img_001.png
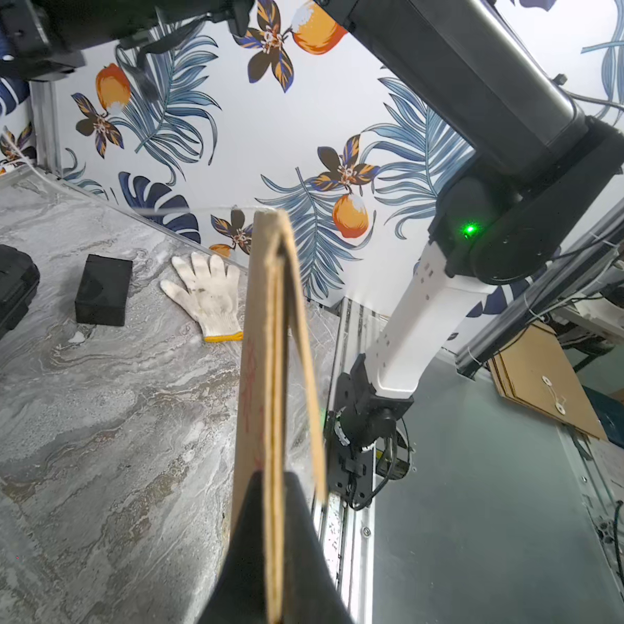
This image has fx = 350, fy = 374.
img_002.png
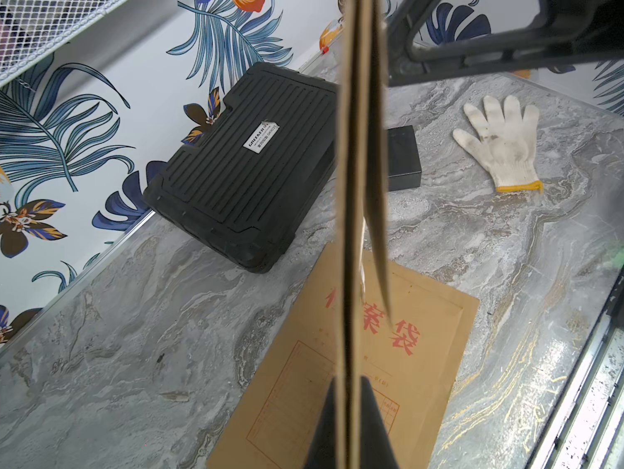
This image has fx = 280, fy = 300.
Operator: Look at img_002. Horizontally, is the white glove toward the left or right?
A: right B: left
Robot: A: right
